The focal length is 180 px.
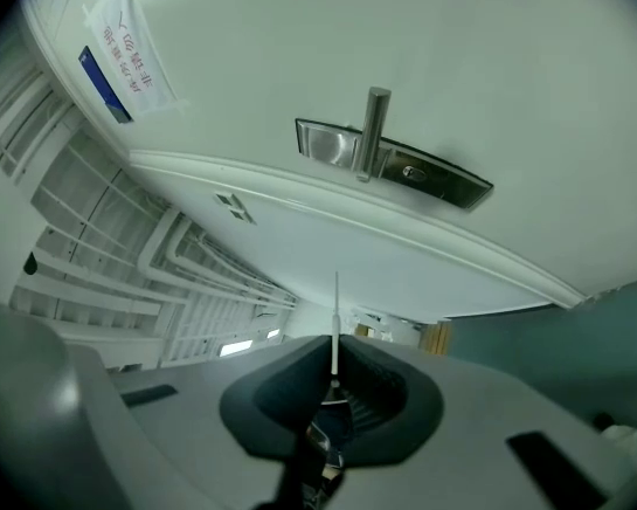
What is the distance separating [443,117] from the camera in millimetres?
154

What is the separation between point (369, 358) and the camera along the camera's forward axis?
0.076 meters

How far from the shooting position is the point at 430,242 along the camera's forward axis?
38.5 centimetres

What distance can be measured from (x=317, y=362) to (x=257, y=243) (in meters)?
1.120

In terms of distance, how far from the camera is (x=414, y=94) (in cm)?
14.6

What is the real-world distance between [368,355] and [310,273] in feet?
4.280

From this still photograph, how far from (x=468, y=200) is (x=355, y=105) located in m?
0.241

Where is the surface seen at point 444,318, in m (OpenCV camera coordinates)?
(1.126, 0.590, 1.316)

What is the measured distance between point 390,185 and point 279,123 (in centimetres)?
22.8

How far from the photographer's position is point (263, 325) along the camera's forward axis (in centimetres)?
379.1

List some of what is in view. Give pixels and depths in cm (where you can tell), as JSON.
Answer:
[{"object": "lock plate", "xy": [396, 166], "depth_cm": 24.4}, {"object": "thin key", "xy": [336, 328]}]

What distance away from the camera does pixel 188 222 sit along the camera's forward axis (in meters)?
1.203

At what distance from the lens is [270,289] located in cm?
318.0

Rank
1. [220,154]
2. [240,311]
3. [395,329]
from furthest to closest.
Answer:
[240,311], [395,329], [220,154]

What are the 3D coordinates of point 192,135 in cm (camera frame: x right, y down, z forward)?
(-32.3, -29.3, 34.4)

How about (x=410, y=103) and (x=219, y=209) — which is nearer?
(x=410, y=103)

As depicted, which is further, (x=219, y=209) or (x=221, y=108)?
(x=219, y=209)

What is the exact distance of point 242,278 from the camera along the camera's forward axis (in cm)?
237.9
